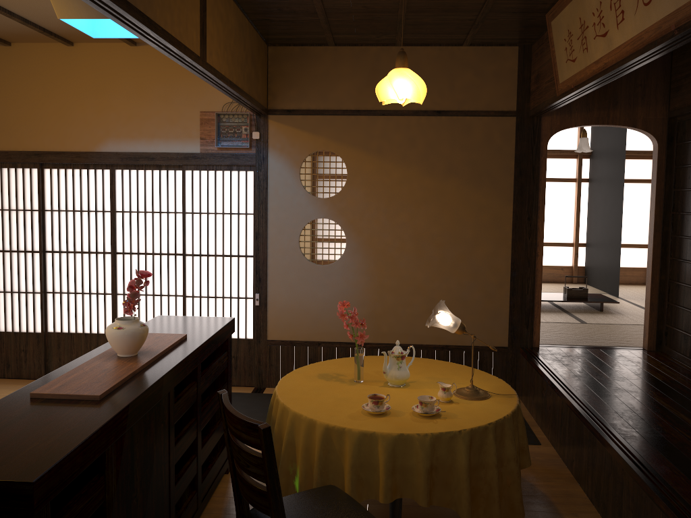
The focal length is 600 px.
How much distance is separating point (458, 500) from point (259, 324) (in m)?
3.01

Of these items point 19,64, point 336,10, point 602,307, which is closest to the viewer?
point 336,10

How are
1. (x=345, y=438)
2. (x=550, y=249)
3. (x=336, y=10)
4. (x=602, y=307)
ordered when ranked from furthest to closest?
(x=550, y=249) → (x=602, y=307) → (x=336, y=10) → (x=345, y=438)

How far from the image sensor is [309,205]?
17.3ft

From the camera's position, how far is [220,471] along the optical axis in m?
3.55

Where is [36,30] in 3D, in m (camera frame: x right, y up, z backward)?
(-2.48, 1.70, -4.81)

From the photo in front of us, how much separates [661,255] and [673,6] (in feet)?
10.2

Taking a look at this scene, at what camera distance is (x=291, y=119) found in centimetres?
523

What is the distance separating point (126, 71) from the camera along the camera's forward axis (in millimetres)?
5290

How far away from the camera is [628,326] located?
6181 millimetres

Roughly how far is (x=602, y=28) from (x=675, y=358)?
3.00 m

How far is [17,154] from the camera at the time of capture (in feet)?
17.7

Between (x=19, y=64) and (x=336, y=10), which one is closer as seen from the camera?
(x=336, y=10)

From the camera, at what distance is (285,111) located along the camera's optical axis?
5.23 m

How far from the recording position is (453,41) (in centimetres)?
500

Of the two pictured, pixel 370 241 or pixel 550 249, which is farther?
pixel 550 249

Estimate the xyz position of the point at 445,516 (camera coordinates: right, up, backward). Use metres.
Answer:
(0.54, -1.50, -3.27)

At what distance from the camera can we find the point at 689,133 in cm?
483

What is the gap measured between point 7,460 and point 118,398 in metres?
0.55

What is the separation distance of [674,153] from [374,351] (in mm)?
3056

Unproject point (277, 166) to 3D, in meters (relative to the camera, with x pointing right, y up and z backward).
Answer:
(-0.60, 0.66, -5.27)

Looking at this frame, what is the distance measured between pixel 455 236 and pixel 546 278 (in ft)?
15.6

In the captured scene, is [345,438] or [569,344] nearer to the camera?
[345,438]
